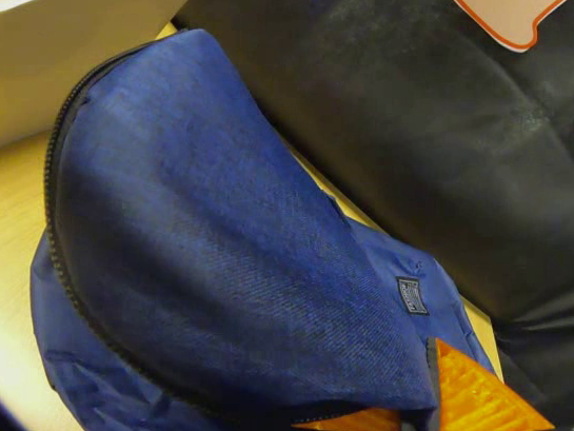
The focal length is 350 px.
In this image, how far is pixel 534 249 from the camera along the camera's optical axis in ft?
1.27

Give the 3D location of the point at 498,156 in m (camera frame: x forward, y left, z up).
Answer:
(0.355, -0.260, 0.086)

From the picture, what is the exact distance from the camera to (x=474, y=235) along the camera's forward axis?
1.373 feet

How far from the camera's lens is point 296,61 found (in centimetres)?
41.2

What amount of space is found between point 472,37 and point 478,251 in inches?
13.38

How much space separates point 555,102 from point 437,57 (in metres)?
0.17

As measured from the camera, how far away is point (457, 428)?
7.0cm

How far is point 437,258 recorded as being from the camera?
1.522ft

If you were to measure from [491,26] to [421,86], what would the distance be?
0.12 m

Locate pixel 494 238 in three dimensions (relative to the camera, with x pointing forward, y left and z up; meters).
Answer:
(0.408, -0.287, -0.041)

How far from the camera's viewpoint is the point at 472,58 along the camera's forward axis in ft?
1.03

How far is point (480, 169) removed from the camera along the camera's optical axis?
1.220 feet

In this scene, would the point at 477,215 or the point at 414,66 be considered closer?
the point at 414,66

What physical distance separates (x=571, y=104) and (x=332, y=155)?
33.1 centimetres

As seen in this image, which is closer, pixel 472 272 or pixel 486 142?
pixel 486 142

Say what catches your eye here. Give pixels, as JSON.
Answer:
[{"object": "bookshelf", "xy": [57, 33]}]

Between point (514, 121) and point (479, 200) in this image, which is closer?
point (514, 121)

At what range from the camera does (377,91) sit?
1.263 ft
